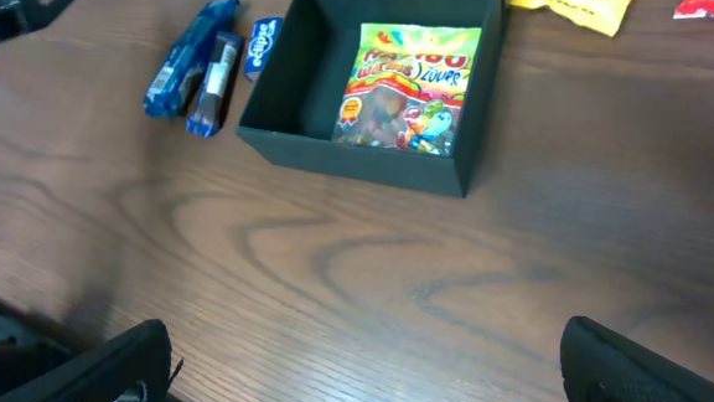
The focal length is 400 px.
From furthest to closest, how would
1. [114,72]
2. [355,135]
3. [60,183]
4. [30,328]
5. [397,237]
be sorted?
[114,72]
[60,183]
[30,328]
[355,135]
[397,237]

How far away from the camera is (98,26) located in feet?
2.13

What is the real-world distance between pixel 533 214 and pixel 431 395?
16.4 cm

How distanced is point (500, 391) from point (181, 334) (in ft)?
0.97

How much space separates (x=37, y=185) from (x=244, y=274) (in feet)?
1.24

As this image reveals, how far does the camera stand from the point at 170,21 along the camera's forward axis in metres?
0.59

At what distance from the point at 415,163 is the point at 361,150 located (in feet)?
0.14

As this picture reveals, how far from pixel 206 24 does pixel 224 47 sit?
0.04 m

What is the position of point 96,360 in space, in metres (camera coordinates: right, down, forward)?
(-0.049, 0.030, 0.074)

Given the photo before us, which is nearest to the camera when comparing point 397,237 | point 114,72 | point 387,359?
point 387,359

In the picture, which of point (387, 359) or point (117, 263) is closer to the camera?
point (387, 359)

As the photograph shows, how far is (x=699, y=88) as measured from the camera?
1.045ft

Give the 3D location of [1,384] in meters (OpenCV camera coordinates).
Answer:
(-0.329, 0.170, 0.372)

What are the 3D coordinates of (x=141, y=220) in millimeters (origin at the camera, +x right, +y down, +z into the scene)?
(-249, 22, 466)

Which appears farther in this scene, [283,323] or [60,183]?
[60,183]

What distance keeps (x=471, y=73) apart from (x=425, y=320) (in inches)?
7.71

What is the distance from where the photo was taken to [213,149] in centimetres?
46.8

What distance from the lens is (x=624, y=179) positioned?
1.027ft

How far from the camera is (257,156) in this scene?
0.44m

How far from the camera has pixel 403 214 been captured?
36.4cm

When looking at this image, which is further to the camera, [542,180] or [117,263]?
[117,263]

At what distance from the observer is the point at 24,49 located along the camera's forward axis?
703 millimetres

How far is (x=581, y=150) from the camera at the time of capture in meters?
0.33
